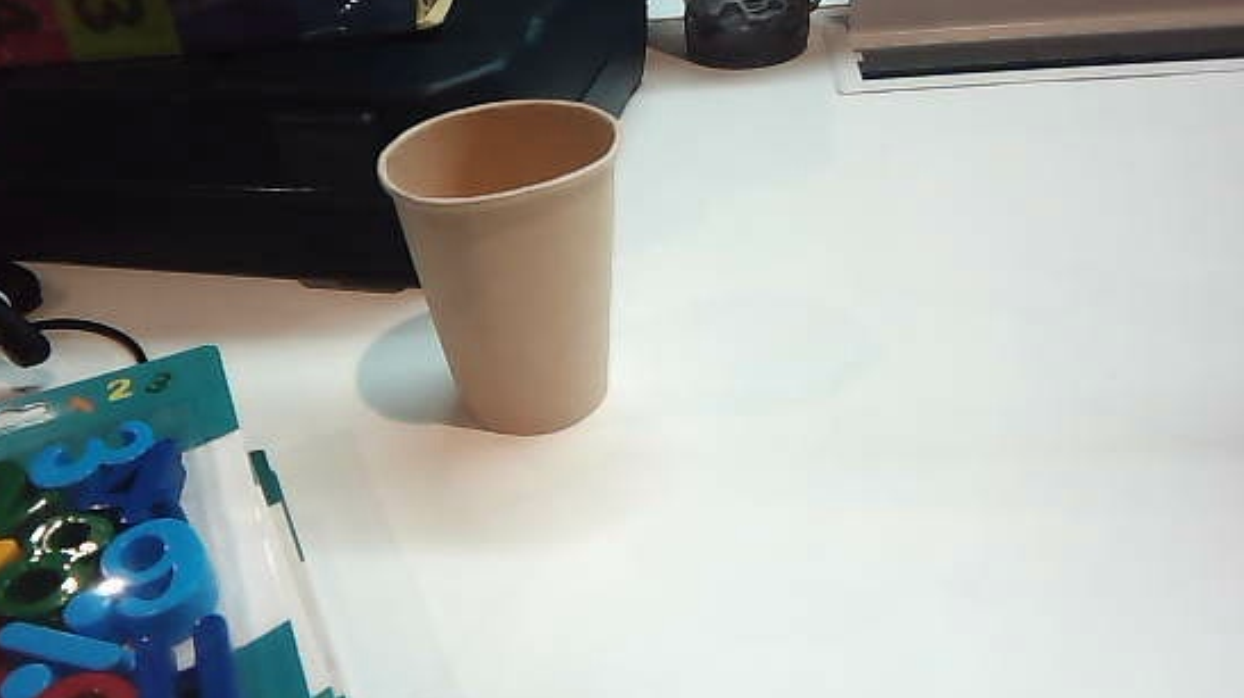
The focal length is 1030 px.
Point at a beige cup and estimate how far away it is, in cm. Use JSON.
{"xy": [544, 264], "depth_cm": 30.7}
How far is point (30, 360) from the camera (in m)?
0.401
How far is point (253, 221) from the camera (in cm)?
44.5
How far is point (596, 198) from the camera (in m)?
0.305
